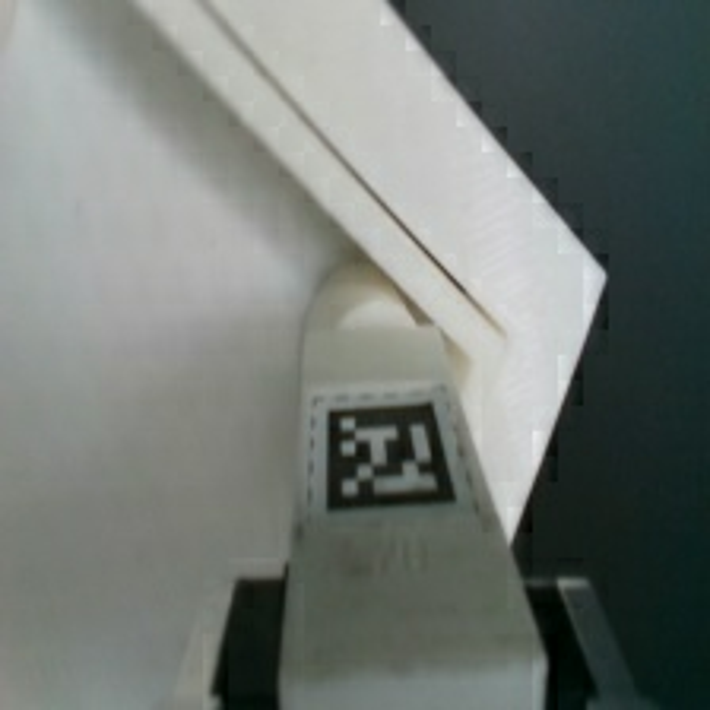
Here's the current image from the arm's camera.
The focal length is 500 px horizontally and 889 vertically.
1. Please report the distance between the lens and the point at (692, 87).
around 157 millimetres
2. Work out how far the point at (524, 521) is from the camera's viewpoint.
around 172 millimetres
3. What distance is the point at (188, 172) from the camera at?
around 134 millimetres
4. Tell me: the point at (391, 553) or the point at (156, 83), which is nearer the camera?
the point at (391, 553)
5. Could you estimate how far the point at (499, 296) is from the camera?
around 125 millimetres
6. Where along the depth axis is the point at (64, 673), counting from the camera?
around 152 millimetres
